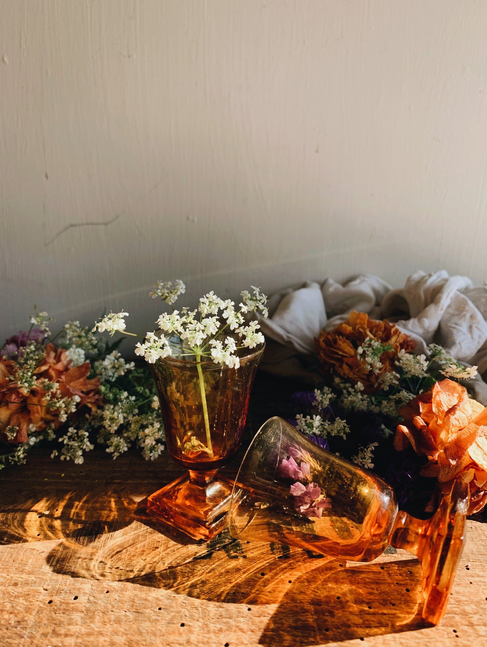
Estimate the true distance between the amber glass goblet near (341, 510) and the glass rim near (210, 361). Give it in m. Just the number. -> 0.098
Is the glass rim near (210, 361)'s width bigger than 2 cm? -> yes
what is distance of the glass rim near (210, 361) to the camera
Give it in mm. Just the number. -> 378
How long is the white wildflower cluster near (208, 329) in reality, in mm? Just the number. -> 68
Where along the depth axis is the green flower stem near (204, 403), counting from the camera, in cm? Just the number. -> 38.2
